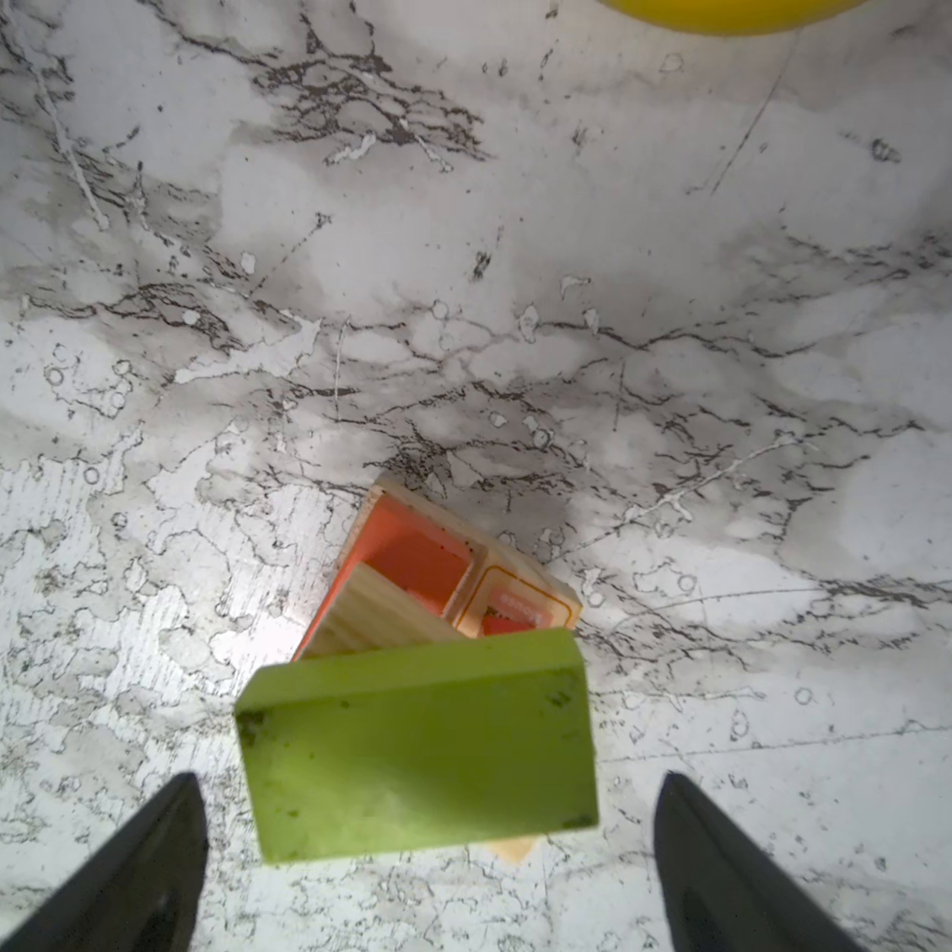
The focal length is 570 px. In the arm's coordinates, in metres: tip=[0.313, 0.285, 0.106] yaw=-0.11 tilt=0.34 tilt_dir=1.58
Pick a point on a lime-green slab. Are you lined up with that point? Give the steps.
Lime-green slab: pixel (417, 744)
Where the gripper would land: (428, 793)
Gap right in the image ≈ -0.002 m
Gap up in the image ≈ 0.008 m
Image right, in the arm's axes = (cos(yaw), sin(yaw)) = (cos(-0.11), sin(-0.11)) = (0.994, -0.110)
Image up, in the arm's axes = (-sin(yaw), cos(yaw)) = (0.110, 0.994)
Move = gap right × image right + gap up × image up = -0.002 × (0.994, -0.110) + 0.008 × (0.110, 0.994) = (-0.001, 0.008) m
Target = tip + move = (0.313, 0.285) + (-0.001, 0.008) = (0.312, 0.293) m
Distance to move = √((-0.001)² + 0.008²) = 0.008 m
Lined up (within 0.02 m)? 0.008 < 0.02, so yes
